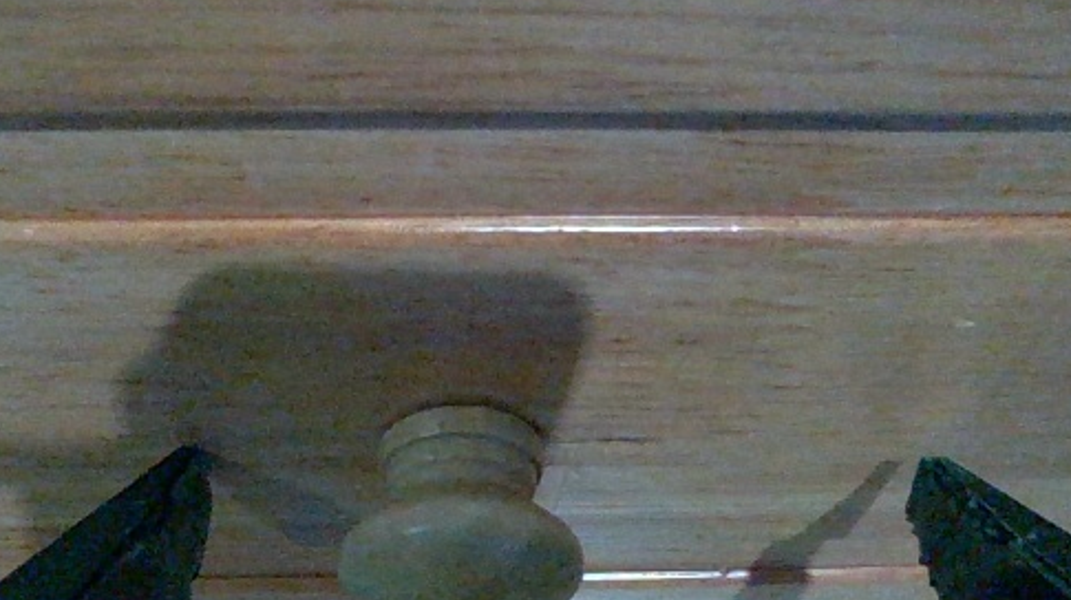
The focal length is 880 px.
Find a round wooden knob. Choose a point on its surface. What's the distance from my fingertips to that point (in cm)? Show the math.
Where the fingertips would meet: pixel (555, 487), depth ≈ 10.2 cm
Round wooden knob: pixel (462, 541), depth ≈ 8.1 cm
Ahead = object depth − fingertip depth = 8.1 − 10.2 = -2.1 cm
Right of the fingertips ≈ -1.0 cm
Down from the fingertips ≈ 0.1 cm
Distance = √(ahead² + right² + down²) = √((-2.1)² + (-1.0)² + 0.1²) = 2.3 cm
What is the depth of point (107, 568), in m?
0.08
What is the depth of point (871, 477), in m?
0.10
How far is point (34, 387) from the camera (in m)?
0.09
